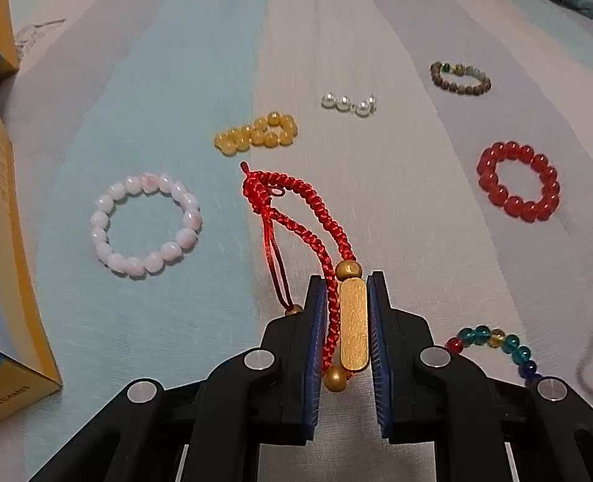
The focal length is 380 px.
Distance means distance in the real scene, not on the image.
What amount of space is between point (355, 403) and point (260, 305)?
70 mm

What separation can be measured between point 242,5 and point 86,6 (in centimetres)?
28.4

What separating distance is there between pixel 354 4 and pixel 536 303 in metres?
0.429

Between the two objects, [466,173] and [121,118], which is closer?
[466,173]

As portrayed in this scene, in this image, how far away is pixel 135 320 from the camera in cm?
19.1

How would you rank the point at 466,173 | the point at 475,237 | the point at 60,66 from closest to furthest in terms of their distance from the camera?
the point at 475,237 < the point at 466,173 < the point at 60,66

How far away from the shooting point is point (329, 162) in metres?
0.251

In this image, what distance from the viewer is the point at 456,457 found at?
50 mm

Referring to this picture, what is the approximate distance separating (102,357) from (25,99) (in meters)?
0.301

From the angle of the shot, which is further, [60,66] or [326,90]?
[60,66]

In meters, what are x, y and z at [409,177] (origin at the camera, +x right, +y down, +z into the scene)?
(0.076, -0.042, 0.245)

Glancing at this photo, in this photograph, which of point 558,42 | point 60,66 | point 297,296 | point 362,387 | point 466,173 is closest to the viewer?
point 362,387

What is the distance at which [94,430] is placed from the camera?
0.192 ft

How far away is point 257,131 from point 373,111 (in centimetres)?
9.5

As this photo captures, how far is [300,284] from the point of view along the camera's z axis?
201mm

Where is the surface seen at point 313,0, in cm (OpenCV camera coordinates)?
(1.5, -31.7, 43.1)

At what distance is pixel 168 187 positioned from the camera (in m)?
0.230

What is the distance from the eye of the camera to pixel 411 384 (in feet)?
0.237

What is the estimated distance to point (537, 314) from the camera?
7.49 inches

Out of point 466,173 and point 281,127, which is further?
point 281,127

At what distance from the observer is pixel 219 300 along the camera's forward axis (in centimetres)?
19.8

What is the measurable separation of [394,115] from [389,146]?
39 millimetres

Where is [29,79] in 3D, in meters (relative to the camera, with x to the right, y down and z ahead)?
(-0.318, -0.171, 0.329)
